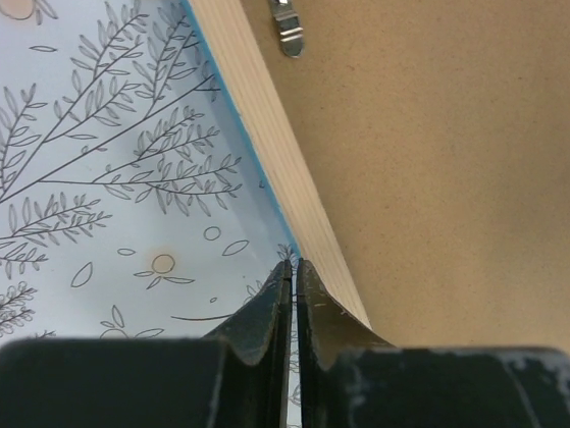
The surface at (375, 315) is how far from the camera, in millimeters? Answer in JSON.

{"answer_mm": 175}

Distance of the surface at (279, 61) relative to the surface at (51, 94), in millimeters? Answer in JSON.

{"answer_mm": 77}

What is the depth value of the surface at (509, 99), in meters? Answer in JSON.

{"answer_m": 0.165}

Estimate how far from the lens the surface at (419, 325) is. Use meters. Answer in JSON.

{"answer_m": 0.183}

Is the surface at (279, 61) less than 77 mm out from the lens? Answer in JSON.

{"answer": false}

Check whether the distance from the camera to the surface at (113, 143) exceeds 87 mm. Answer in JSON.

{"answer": true}

